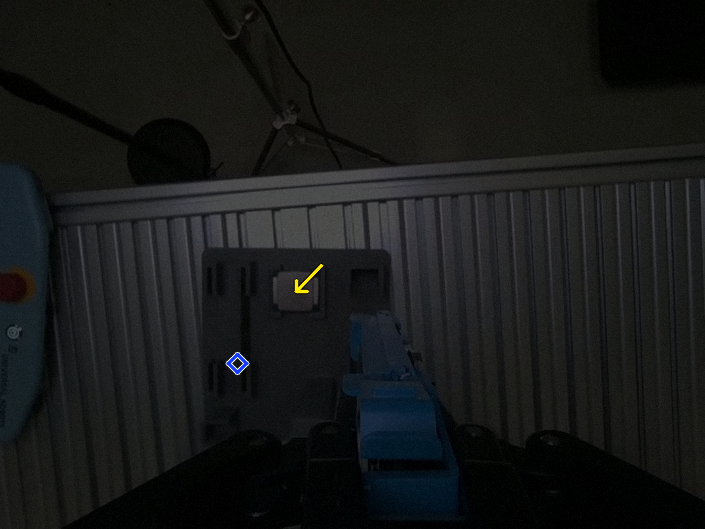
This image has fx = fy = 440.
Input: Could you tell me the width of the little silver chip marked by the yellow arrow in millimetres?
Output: approx. 50 mm
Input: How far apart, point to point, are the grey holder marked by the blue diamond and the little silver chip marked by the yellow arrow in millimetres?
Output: approx. 104 mm
